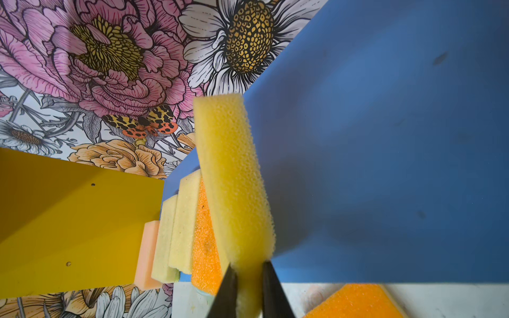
Input: Suppose a cable pulls the orange sponge at x=207, y=274 and the yellow sponge at x=242, y=225 toward the lens at the same speed. Does the yellow sponge at x=242, y=225 arrive first?
Output: yes
Input: Would a stick that only spans the distance from the camera to the yellow sponge at x=242, y=225 be long enough to touch the orange sponge at x=207, y=274 from the camera?
Output: no
